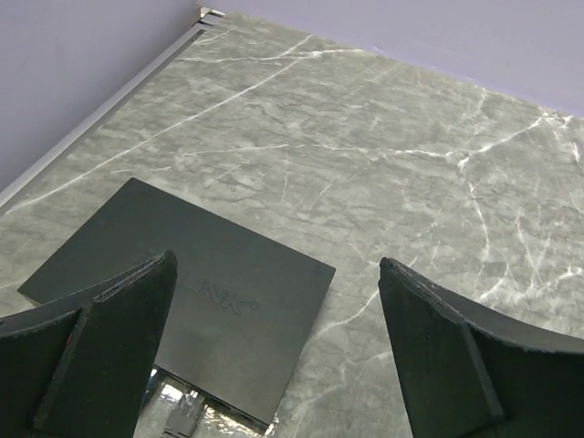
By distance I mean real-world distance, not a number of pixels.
How far are the point at [96, 199] and the point at [376, 58] from each other? Tell me briefly.

Roughly 0.360 m in a straight line.

how far is the point at [24, 31] from the point at [24, 55] in real life
Tell me briefly.

Roughly 0.017 m.

Between the point at [485, 32] and the point at [399, 189], how far is it? Tell me briefly.

Close to 0.237 m.

Depth estimate for the point at [329, 85], please. Tell me briefly.

Depth: 0.396 m.

Identify the one closer to the camera: the point at [24, 55] or the point at [376, 58]. Answer in a sentence.

The point at [24, 55] is nearer the lens.

The point at [24, 31] or the point at [485, 32]: which one is farther away from the camera? Answer in a sentence.

That would be the point at [485, 32].

depth from camera for the point at [399, 189]
Answer in a sentence.

I'd estimate 0.316 m.

